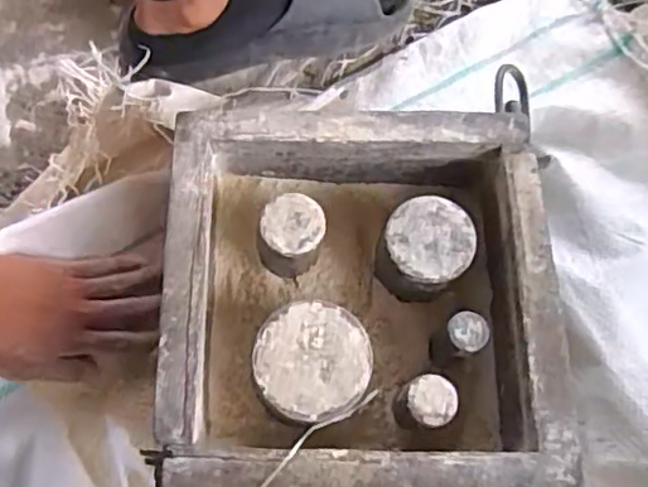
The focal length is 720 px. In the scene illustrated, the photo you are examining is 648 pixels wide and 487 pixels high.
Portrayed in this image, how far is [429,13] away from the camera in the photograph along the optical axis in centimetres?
65.7

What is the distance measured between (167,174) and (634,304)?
0.359 m

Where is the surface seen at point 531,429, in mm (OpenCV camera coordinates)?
(121, 108, 427)

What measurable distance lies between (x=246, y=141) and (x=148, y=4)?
14.9cm

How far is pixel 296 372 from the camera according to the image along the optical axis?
0.442 metres

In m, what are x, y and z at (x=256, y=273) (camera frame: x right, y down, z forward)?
(-0.049, 0.021, 0.521)

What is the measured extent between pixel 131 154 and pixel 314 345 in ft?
0.784

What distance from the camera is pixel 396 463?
415 millimetres

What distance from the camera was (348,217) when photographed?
1.757ft

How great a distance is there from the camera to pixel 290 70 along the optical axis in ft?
2.083

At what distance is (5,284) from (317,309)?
21.3 centimetres

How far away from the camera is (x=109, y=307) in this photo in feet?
1.776

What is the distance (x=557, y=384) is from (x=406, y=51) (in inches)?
13.10

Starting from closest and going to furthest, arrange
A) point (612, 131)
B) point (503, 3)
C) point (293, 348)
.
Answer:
1. point (293, 348)
2. point (612, 131)
3. point (503, 3)

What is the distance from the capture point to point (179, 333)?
17.35 inches

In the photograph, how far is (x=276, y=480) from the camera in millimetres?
412

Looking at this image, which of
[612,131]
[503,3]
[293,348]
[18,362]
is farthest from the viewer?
[503,3]

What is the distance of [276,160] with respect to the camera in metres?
0.511

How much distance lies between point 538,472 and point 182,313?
228mm

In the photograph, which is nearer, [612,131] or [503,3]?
[612,131]

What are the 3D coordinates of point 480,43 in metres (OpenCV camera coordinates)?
(0.140, -0.179, 0.647)

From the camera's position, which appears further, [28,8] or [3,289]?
[28,8]

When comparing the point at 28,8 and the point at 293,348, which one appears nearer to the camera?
the point at 293,348
